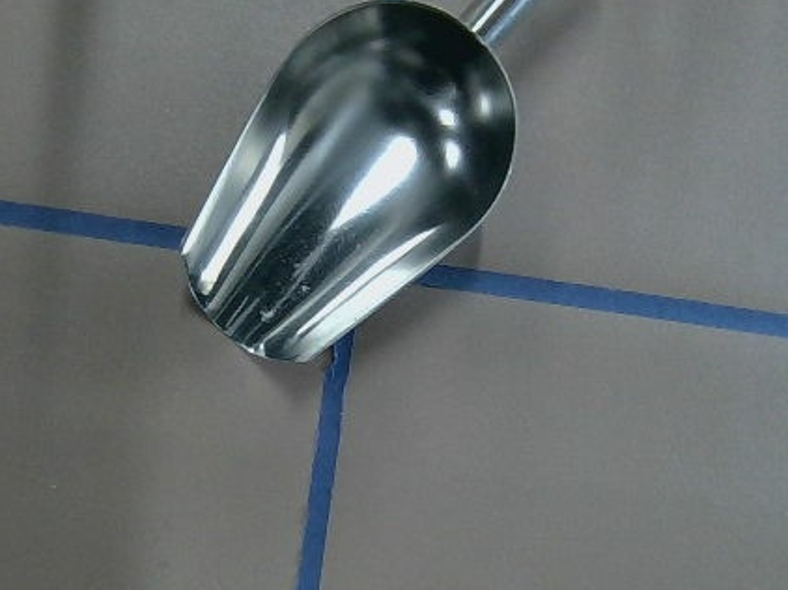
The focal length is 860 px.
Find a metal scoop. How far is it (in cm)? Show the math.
Position in the image: (374, 150)
Edges: (257, 353), (455, 19)
Span in pixels = √((455 - 257)² + (353 - 19)²) = 388 px
True span ≈ 14.9 cm
Depth = focal length · true span / span in pixels = 860 · 14.9 / 388 = 33.0 cm
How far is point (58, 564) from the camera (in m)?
0.369
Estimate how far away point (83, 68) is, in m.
0.363
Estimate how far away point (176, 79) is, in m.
0.365
